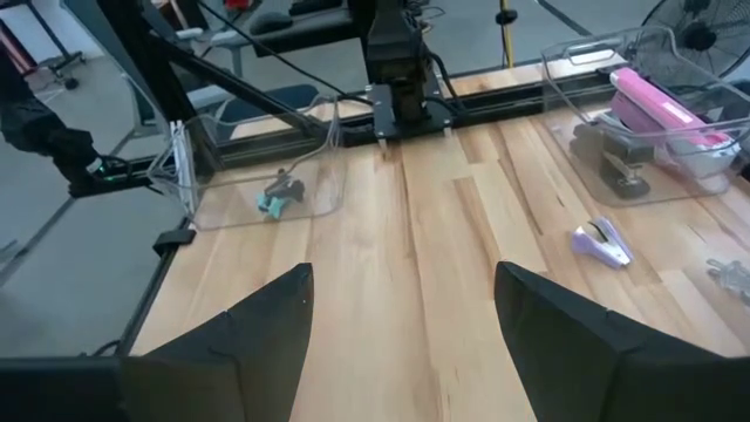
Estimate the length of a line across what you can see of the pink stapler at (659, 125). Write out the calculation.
Actual size ≈ 15.3 cm
Endpoints: (615, 95), (723, 169)
Size in pixels = √((723 − 615)² + (169 − 95)²) = 131 px
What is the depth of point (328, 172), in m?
0.575
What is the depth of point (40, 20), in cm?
454.6
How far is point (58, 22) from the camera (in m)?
4.623
